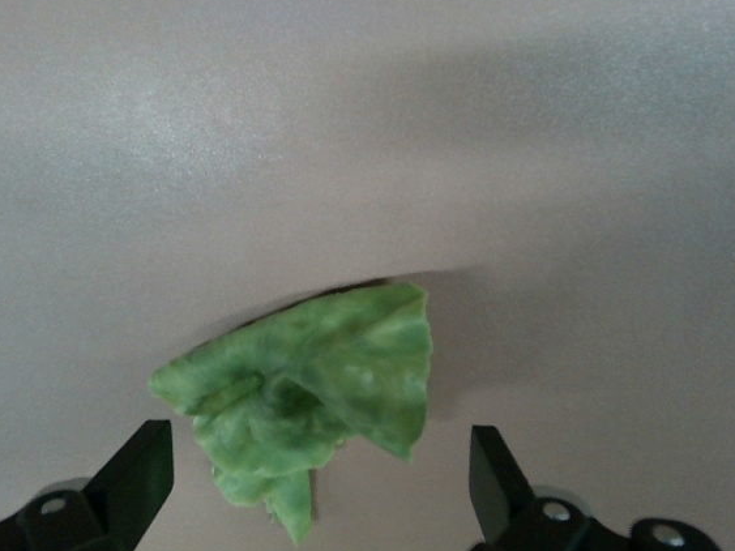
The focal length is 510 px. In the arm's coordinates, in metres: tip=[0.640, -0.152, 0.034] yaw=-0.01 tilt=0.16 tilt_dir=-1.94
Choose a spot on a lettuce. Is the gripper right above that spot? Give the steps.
Lettuce: pixel (304, 398)
Spot straight below the gripper: (329, 409)
Error right in the picture ~ -0.008 m
Error up in the picture ~ 0.005 m
Picture right, in the arm's axes = (cos(yaw), sin(yaw)) = (cos(-0.01), sin(-0.01)) = (1.000, -0.010)
Picture up, in the arm's axes = (-sin(yaw), cos(yaw)) = (0.010, 1.000)
Move = error right * picture right + error up * picture up = -0.008 * (1.000, -0.010) + 0.005 * (0.010, 1.000) = (-0.008, 0.005) m
Goal = tip + move = (0.640, -0.152) + (-0.008, 0.005) = (0.632, -0.147) m
Length of the move = sqrt((-0.008)**2 + 0.005**2) = 0.009 m
Lined up (within 0.02 m)? 0.009 < 0.02, so yes
